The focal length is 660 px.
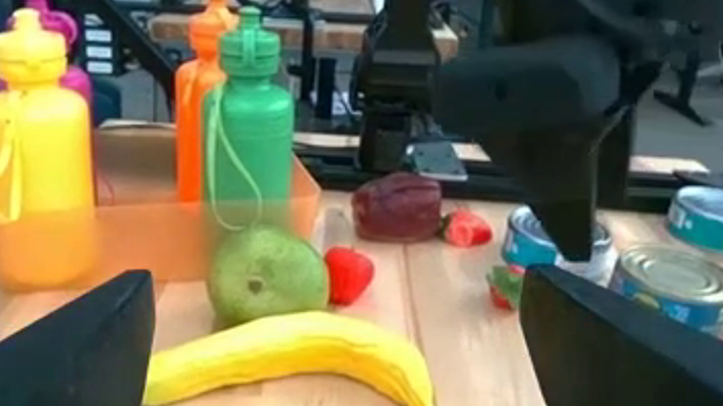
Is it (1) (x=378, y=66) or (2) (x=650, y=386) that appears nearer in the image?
(2) (x=650, y=386)

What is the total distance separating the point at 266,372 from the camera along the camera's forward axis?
397 millimetres

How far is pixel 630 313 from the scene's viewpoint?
9.1cm

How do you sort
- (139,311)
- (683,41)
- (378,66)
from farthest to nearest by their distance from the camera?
1. (378,66)
2. (683,41)
3. (139,311)

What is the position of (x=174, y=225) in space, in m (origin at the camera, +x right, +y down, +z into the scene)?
(-0.137, 0.016, 0.475)

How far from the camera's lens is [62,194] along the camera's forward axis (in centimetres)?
44.2

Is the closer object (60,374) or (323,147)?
(60,374)

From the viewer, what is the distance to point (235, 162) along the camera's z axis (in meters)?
0.503

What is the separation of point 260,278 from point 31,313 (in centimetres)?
17.0

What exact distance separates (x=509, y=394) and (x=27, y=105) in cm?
35.9

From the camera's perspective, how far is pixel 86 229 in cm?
45.4

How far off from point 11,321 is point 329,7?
145.5cm

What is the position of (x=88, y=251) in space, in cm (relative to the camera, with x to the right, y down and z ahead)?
(-19.7, 3.5, 46.3)

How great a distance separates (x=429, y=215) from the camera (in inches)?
23.06

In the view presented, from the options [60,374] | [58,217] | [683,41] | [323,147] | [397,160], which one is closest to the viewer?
[60,374]

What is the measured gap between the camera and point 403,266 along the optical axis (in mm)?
558

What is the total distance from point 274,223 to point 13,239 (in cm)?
18.6

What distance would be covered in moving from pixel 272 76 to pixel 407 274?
193mm

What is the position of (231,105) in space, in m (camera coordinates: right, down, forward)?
(-0.098, -0.074, 0.492)

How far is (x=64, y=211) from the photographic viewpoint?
0.439 meters

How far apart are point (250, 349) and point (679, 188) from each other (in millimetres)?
536

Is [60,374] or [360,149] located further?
[360,149]

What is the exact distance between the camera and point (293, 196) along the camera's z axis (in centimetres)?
55.3
